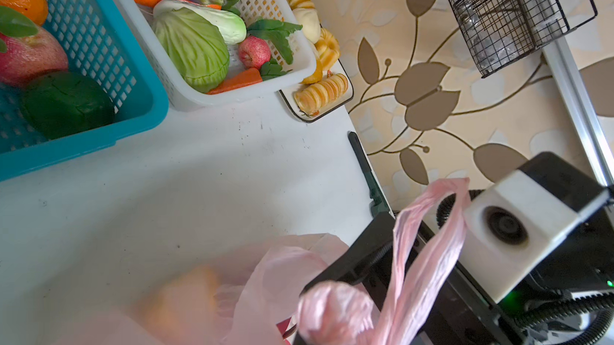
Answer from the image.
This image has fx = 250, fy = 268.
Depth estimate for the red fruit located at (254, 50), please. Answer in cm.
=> Depth: 42.4 cm.
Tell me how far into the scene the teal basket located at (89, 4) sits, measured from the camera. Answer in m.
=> I'd say 0.243 m.
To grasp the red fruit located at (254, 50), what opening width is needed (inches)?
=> Something like 2.0 in.
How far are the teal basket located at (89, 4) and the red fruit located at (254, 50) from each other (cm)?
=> Just about 21.8 cm.
